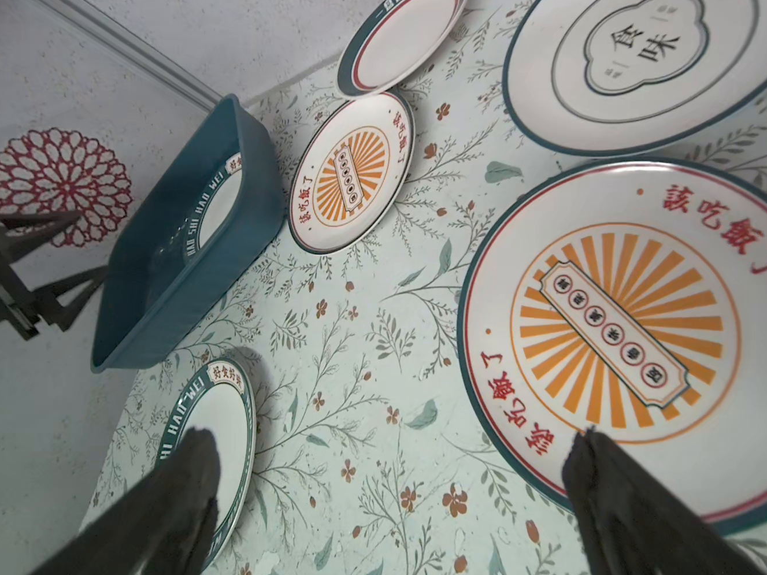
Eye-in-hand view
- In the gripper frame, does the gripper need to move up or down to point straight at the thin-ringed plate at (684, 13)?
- Up
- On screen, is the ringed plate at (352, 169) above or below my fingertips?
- Above
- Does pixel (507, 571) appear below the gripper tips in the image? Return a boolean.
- True
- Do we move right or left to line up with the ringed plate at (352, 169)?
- Left
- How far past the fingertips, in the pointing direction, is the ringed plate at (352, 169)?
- Around 34 cm
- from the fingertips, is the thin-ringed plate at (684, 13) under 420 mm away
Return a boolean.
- True
